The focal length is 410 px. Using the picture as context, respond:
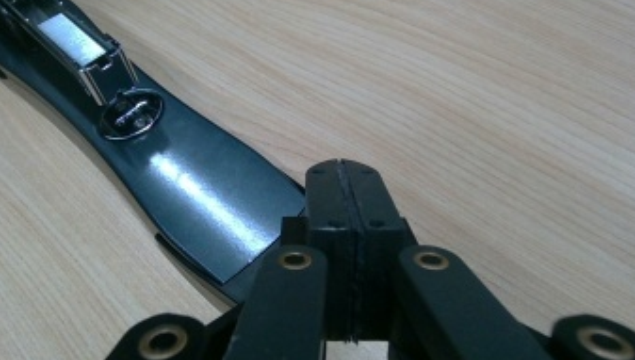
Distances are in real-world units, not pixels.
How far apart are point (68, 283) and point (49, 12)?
0.360ft

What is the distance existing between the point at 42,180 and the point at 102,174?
26mm

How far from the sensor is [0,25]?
0.19 metres

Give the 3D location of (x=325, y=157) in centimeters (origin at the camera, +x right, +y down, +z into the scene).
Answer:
(0.3, -1.0, 17.7)

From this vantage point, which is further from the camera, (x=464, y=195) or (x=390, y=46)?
(x=390, y=46)

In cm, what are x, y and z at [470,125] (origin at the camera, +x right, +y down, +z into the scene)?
(6.9, -2.5, 18.8)

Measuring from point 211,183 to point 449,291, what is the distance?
0.11 m

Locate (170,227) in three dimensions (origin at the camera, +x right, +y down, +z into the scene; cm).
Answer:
(-5.2, 1.7, 14.4)

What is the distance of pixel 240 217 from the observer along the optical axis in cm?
14.4

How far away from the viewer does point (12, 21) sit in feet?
0.55

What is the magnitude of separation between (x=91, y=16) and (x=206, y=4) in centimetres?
6.6

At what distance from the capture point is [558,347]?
56mm

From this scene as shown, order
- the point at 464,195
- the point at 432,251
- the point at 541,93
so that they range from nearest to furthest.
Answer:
the point at 432,251 < the point at 464,195 < the point at 541,93

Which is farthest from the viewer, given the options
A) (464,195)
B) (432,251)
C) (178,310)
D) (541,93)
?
(541,93)

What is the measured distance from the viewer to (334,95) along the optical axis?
0.20 m

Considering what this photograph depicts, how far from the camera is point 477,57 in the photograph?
0.691ft

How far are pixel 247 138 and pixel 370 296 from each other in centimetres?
12.0

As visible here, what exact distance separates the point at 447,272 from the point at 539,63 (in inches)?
7.25

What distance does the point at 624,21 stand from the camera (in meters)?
0.23

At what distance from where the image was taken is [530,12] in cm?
23.0

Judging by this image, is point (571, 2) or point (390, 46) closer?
point (390, 46)

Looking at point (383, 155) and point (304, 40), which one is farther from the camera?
point (304, 40)

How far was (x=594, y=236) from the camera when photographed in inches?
6.30
